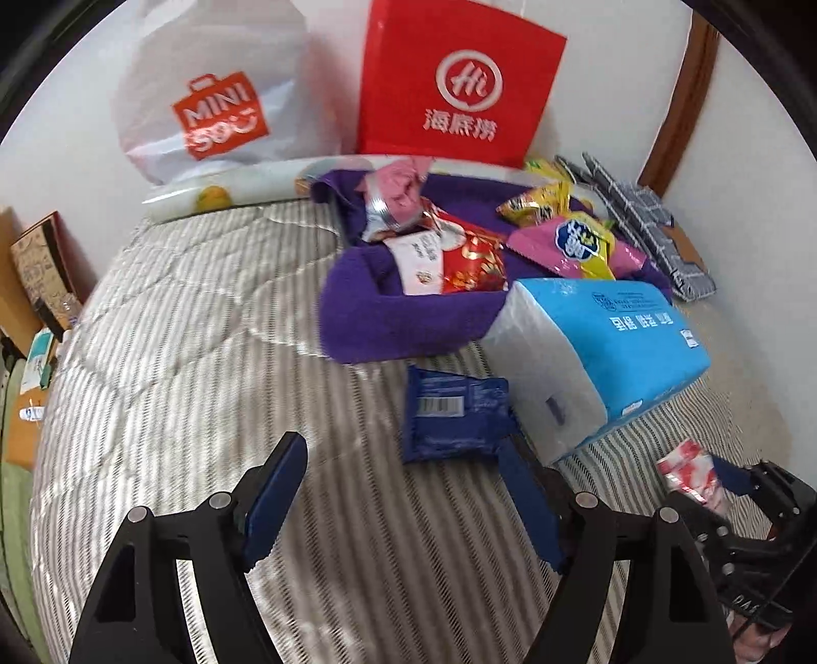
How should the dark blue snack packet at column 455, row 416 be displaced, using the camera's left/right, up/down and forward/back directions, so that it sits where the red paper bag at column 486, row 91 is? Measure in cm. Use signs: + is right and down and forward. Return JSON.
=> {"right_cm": 7.8, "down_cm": -35.3, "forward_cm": 12.9}
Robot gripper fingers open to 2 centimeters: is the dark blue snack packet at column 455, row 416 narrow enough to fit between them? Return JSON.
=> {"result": false}
